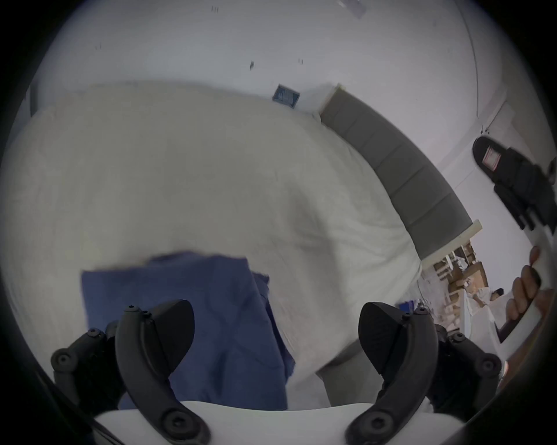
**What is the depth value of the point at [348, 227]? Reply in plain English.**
I'd estimate 41.4 centimetres.

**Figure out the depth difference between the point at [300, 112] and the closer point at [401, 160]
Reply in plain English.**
About 31.1 centimetres.

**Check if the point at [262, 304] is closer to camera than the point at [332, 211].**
yes

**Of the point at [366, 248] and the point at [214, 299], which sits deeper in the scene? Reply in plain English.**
It's the point at [366, 248].

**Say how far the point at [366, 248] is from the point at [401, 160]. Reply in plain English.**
Around 54.3 centimetres, point to point.

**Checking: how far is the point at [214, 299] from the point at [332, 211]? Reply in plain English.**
Estimated: 34.7 centimetres.

